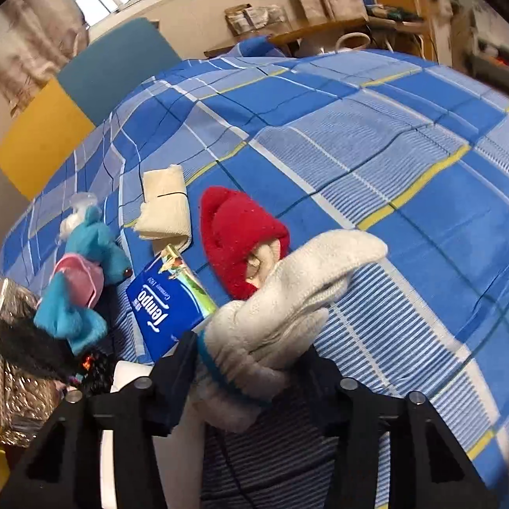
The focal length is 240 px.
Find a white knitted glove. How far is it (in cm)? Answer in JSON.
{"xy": [286, 302], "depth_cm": 9.0}
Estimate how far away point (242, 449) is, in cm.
10.9
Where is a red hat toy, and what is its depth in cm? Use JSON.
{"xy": [239, 239], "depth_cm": 13.9}
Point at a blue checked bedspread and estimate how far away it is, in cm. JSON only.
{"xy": [384, 157], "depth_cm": 15.8}
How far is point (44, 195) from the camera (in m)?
0.500
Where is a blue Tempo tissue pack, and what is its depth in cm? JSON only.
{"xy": [168, 309], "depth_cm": 14.4}
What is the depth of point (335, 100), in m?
0.217
